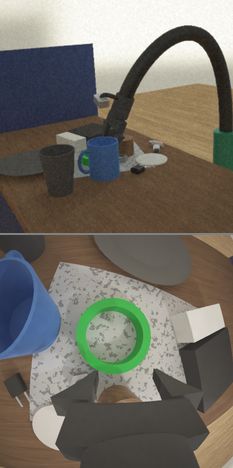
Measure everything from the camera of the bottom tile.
the mug at column 9, row 311 distance to camera: 0.134m
the charger at column 16, row 387 distance to camera: 0.140m
the box at column 197, row 323 distance to camera: 0.177m
the plate at column 148, row 256 distance to camera: 0.194m
the point at column 160, row 253 distance to camera: 0.200m
the point at column 99, row 284 distance to camera: 0.180m
the point at column 81, row 241 depth estimate: 0.168m
the point at column 23, row 251 depth: 0.113m
